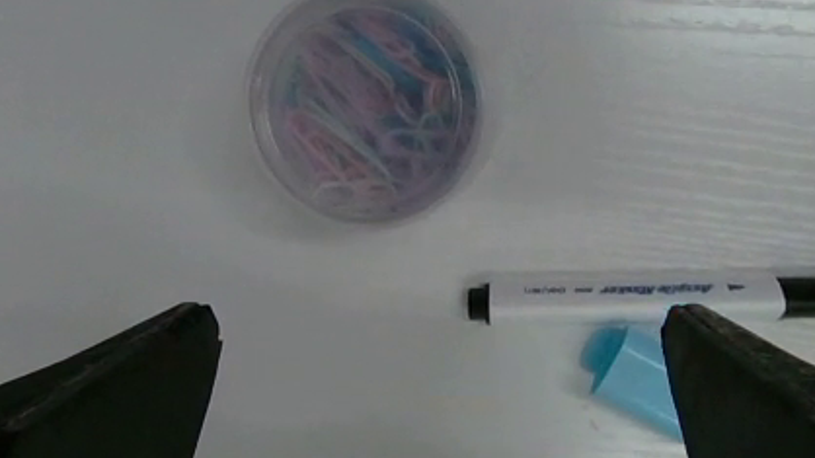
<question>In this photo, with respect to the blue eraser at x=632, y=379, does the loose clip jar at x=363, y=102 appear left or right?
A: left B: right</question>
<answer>A</answer>
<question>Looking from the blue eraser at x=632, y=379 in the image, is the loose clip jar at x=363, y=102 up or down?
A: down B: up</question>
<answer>B</answer>
